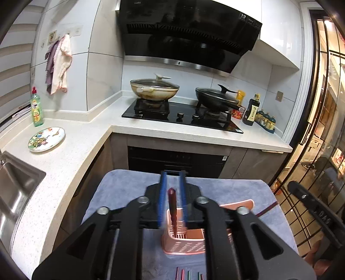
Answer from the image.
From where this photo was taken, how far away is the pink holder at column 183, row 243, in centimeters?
I'd say 17.9 centimeters.
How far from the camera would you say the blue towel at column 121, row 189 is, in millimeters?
383 millimeters.
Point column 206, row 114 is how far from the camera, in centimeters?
Looks like 90.3 centimeters.
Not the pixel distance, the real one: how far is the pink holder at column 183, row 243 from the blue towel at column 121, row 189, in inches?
~10.9 inches
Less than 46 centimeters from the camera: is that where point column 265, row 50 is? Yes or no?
no
